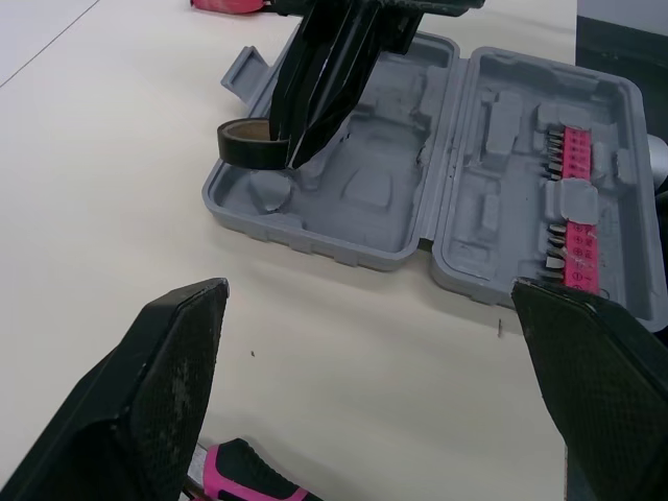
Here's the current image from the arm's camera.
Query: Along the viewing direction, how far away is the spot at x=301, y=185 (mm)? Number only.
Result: 240
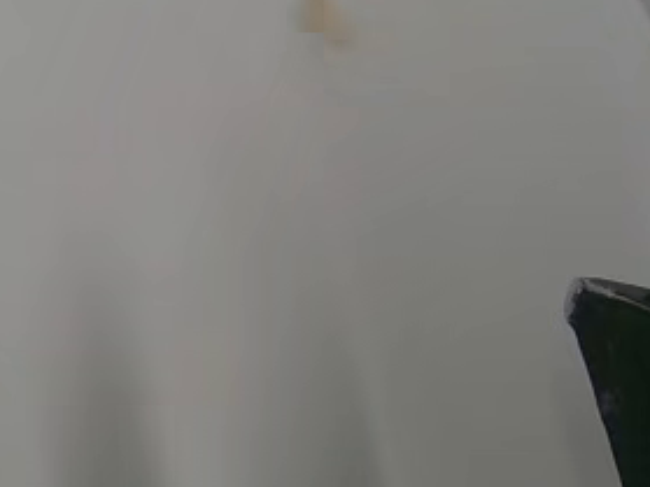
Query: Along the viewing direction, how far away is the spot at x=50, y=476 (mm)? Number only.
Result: 145
